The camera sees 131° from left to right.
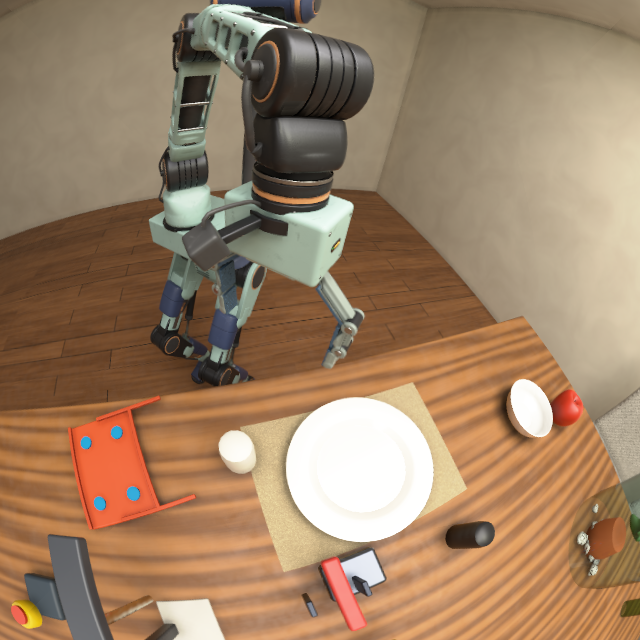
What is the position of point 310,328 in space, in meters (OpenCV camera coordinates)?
(-0.060, 0.053, 1.749)

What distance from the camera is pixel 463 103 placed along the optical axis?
1.858m

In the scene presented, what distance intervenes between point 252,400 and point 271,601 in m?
0.405

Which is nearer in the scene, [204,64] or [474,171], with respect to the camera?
[204,64]

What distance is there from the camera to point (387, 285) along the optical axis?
7.149 feet

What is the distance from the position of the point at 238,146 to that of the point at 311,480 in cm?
316.1

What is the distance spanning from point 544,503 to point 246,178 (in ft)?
3.749

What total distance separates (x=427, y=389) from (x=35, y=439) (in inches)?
37.57

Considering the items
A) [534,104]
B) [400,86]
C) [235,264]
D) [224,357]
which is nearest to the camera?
[235,264]

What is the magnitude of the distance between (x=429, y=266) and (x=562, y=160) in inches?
62.53

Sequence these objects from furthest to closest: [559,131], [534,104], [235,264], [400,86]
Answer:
[400,86], [534,104], [559,131], [235,264]

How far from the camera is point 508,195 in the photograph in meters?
1.785

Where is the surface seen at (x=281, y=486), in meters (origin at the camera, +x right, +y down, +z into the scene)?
(-0.070, 0.305, 0.445)

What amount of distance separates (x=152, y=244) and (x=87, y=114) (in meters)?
1.743

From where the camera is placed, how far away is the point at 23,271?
5.147 feet

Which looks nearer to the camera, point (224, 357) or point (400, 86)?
point (224, 357)

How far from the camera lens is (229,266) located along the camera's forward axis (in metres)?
0.308

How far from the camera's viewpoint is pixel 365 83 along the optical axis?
5.18 inches

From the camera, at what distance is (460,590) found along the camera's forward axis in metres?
0.316

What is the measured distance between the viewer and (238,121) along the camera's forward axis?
2333 mm

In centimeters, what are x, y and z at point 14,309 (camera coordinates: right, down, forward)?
(-253.3, -8.7, 130.7)

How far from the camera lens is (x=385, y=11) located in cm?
161.3

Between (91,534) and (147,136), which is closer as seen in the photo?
(91,534)
